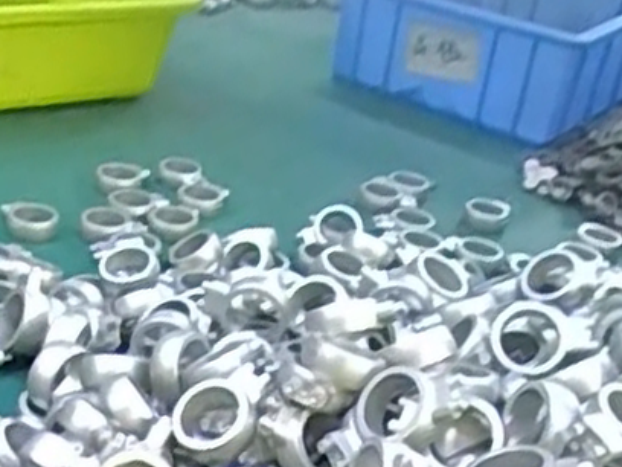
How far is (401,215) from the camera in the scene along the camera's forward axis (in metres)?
0.590

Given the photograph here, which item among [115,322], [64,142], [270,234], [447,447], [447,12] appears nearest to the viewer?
[447,447]

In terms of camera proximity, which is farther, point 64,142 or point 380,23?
point 380,23

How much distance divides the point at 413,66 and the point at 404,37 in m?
0.023

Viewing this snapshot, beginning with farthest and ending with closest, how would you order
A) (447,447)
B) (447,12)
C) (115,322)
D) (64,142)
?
(447,12) → (64,142) → (115,322) → (447,447)

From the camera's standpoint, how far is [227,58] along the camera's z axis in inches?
31.55

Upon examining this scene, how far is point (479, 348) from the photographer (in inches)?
14.04

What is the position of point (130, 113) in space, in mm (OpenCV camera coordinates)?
(-122, -81, 692)

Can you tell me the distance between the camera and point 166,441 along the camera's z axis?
315 millimetres

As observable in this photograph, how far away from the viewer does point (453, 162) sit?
27.83 inches

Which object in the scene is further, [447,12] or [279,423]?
[447,12]

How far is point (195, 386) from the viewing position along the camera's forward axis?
323 mm

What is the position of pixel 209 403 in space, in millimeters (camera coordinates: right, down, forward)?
(-32, 55, 327)

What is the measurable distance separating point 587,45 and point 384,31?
0.148 m

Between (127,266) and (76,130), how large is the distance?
238mm

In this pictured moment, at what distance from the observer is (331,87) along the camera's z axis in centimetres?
80.1

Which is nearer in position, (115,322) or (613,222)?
(115,322)

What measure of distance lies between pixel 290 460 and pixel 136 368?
2.77 inches

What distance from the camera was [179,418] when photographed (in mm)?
319

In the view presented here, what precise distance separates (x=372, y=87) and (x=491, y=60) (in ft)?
0.353

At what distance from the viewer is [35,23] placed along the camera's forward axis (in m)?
0.609

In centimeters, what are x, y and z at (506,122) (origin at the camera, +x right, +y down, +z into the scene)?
(14.0, -7.9, 75.8)

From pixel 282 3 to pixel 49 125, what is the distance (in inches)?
16.66
